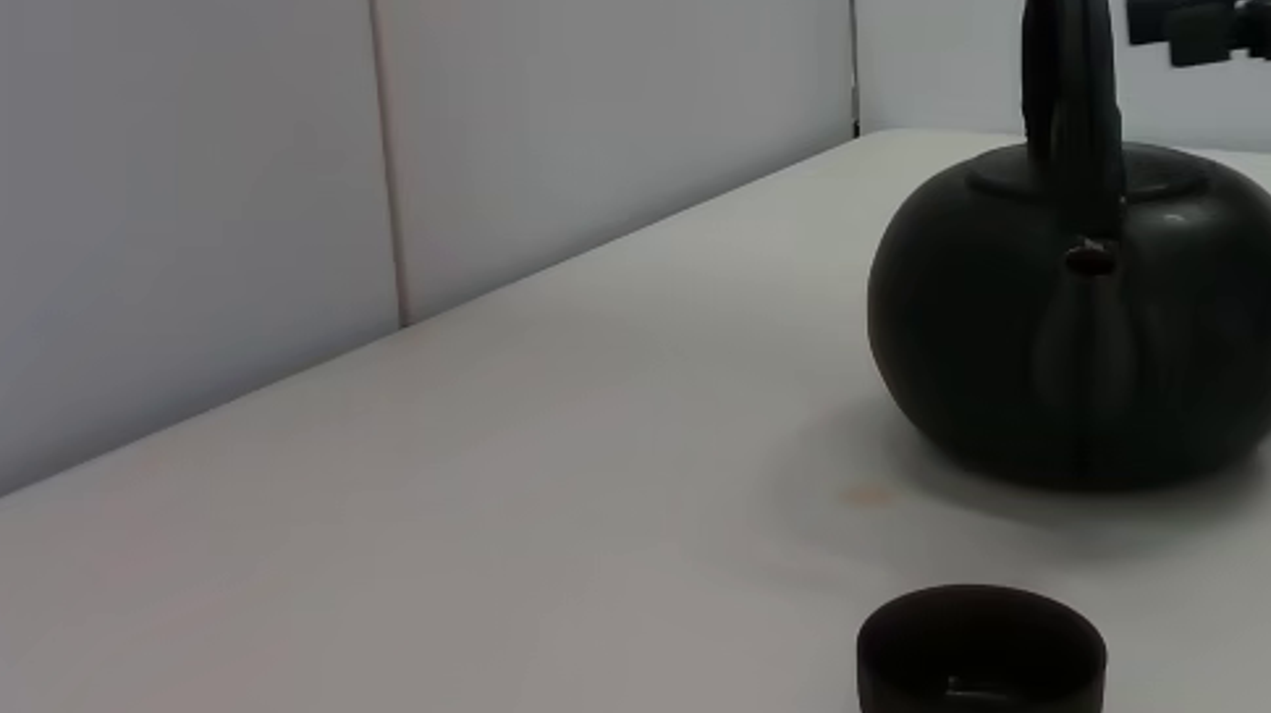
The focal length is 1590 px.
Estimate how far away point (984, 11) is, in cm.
94.6
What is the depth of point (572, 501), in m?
0.479
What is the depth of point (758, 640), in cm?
39.6
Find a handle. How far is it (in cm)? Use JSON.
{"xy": [1073, 74], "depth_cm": 43.2}
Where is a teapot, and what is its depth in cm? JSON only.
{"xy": [1091, 310], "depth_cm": 42.7}
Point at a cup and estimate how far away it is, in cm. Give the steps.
Pixel: (981, 685)
Edge pixels: (858, 694), (1101, 694)
Apparent size = 1101 - 858 = 243 px
Physical size ~ 4.9 cm
Distance = focal length * physical size / apparent size = 1590 * 4.9 / 243 = 32.1 cm
